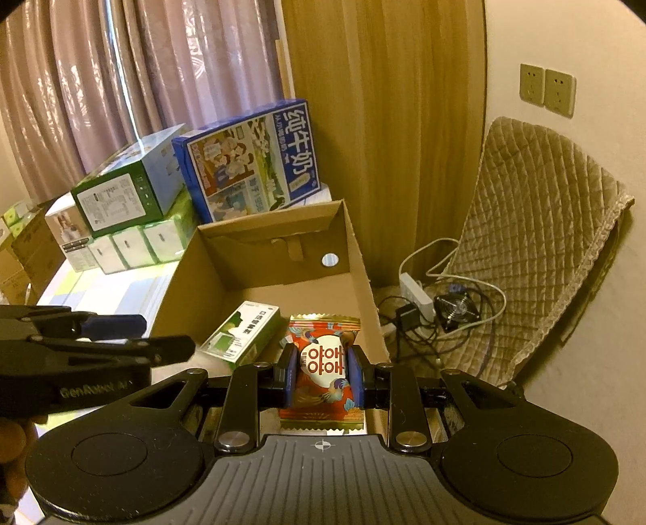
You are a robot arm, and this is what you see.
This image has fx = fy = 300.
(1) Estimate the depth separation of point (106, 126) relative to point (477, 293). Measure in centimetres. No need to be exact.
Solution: 39 centimetres.
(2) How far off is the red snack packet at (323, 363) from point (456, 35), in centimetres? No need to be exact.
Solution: 80 centimetres.
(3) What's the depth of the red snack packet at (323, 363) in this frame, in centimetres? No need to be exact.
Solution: 13 centimetres.
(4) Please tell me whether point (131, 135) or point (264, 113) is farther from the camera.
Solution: Point (131, 135).
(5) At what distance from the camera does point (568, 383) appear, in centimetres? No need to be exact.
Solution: 50 centimetres.
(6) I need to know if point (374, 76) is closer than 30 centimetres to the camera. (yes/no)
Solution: No.
